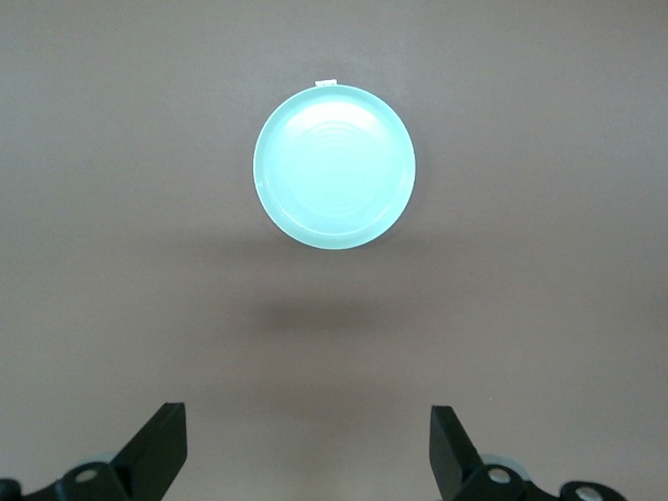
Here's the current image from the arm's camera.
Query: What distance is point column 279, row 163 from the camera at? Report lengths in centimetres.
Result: 48.5 cm
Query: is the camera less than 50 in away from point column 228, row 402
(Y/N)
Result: Y
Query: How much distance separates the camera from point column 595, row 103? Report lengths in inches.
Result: 18.8 in
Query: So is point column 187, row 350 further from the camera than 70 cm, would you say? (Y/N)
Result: N
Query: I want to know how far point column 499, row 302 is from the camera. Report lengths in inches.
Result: 20.9 in
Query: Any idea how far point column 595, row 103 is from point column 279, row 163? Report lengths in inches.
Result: 14.7 in
